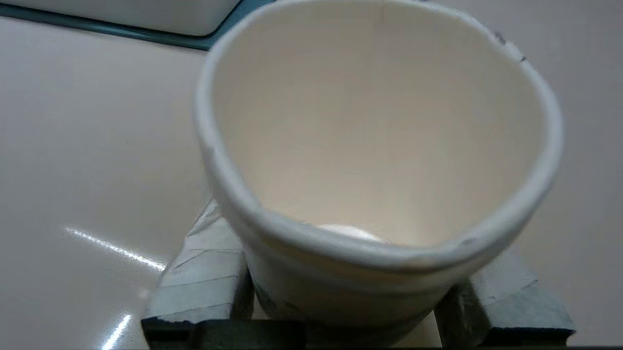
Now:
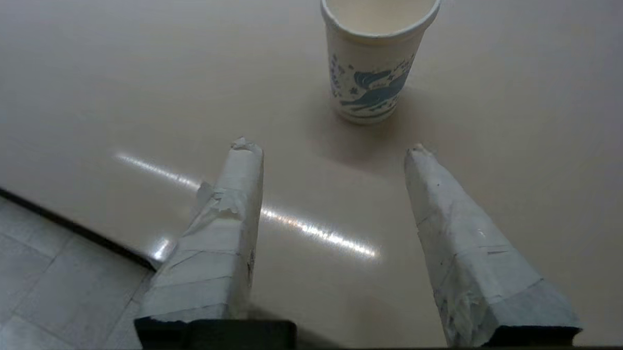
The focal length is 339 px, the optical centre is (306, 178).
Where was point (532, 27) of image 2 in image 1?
[601, 130]
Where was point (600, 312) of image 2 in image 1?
out of view
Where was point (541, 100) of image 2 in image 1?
out of view
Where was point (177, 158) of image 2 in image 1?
out of view
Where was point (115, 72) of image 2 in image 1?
out of view
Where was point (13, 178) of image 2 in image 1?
out of view
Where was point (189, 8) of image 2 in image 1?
[48, 88]
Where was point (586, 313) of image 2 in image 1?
out of view
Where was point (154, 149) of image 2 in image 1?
out of view
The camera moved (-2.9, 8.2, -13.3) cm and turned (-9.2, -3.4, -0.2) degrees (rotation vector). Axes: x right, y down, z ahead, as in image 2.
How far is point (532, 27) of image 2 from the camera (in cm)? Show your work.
Match in image 1: (601, 130)
Lens distortion: small
With the camera's turn undone = (601, 130) rotated by (9.2, 3.4, 0.2) degrees = (651, 69)
Disparity in x = 651 - 532 = 119 px
Pixels from centre = 651 - 306 = 345 px
Depth = (focal length * move right - pixels from centre * move ahead) / disparity = (339 * (-2.9) - 345 * (-13.3)) / 119 = (-983.1 - (-4588.5)) / 119 = 3605.4 / 119 = 30.3 cm
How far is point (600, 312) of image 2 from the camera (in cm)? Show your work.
Match in image 1: out of view, so can't triangulate
Depth by eye ≈ 18.7 cm
